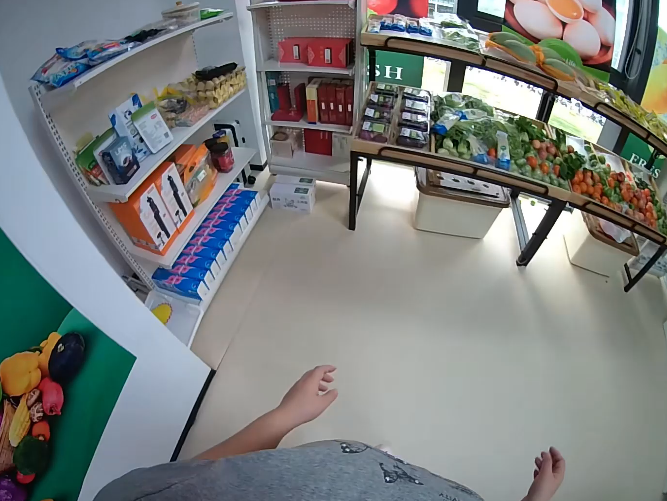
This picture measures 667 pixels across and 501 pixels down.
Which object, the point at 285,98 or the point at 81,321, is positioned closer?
the point at 81,321

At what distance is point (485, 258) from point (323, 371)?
155.4 centimetres

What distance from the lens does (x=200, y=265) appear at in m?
1.376

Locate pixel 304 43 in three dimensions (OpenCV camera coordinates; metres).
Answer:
(-0.148, -1.212, 1.454)

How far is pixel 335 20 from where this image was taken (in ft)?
4.713

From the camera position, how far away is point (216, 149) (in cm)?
138.2

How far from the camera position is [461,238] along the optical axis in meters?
1.746

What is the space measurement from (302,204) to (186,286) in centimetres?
89.1

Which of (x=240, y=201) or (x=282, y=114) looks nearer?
(x=240, y=201)

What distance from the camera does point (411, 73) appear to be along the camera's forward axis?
1.768 m

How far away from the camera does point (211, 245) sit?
1.448m

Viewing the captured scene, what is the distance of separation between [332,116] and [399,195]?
0.704 metres

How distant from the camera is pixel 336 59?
144.4 centimetres

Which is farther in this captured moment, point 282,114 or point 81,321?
point 282,114

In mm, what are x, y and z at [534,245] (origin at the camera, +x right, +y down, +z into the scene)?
(1250, -25, 1560)

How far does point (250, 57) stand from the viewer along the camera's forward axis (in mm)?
1556

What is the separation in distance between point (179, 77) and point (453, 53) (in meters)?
1.352

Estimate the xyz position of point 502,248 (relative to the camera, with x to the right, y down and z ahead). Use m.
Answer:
(1.088, -0.007, 1.709)

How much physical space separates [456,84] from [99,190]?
191.4 cm

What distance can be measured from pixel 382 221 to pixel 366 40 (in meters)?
1.094

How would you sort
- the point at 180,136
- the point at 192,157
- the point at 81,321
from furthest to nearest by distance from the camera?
the point at 192,157
the point at 180,136
the point at 81,321

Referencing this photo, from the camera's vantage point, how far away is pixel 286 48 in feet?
5.001

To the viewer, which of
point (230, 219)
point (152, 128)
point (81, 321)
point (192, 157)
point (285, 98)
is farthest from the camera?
point (285, 98)
